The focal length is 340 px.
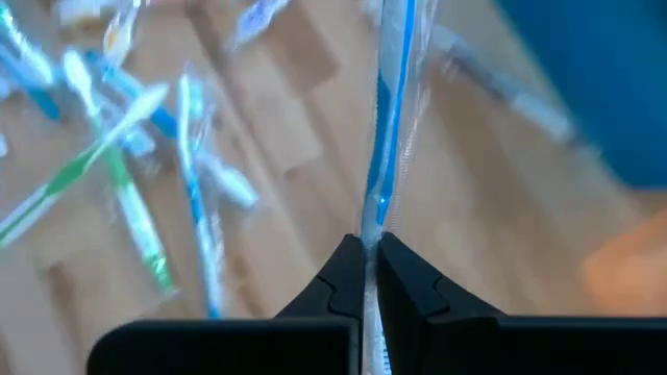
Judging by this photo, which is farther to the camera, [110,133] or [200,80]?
[200,80]

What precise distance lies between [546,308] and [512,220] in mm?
64

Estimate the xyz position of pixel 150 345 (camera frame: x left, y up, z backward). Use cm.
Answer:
(2.0, -1.6, -3.5)

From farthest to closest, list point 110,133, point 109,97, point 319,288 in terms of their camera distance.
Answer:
point 109,97, point 110,133, point 319,288

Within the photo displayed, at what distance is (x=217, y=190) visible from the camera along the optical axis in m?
0.238

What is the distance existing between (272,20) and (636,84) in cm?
27.9

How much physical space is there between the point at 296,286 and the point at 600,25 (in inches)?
11.91

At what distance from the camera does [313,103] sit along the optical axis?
0.838 feet

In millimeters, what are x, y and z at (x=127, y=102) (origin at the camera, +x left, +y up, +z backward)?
(160, 64, -252)

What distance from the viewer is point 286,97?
25.7 centimetres

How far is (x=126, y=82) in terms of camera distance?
0.834ft

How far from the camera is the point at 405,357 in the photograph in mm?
68

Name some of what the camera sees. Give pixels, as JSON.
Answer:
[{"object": "clear wrapper", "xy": [391, 134]}]

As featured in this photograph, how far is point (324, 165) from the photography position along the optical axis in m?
0.248

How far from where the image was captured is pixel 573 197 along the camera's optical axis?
240mm

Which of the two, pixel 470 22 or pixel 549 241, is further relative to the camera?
pixel 470 22

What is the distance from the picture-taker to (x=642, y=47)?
9.99 inches

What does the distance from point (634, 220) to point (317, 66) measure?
0.254 metres
